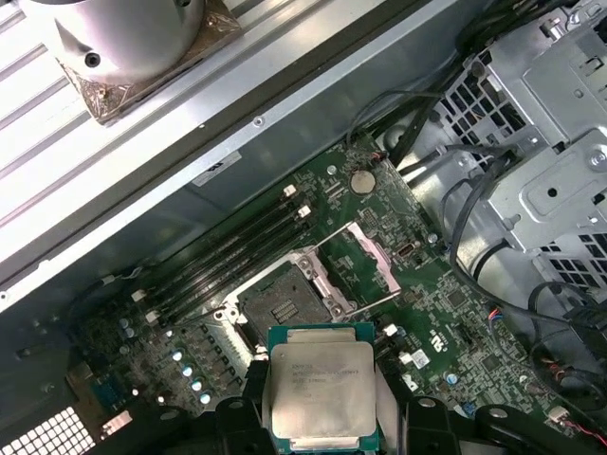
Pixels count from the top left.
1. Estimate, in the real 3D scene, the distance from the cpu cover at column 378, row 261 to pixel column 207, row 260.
14.1cm
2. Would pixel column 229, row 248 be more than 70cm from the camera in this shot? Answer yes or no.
no
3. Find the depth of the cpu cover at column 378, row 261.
30.7cm
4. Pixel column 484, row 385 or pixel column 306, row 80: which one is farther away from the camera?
pixel column 484, row 385
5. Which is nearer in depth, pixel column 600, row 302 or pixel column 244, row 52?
pixel column 600, row 302
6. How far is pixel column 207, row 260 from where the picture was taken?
31.3cm
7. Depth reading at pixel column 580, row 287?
29.7cm
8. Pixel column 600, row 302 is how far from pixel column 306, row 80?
25.2cm
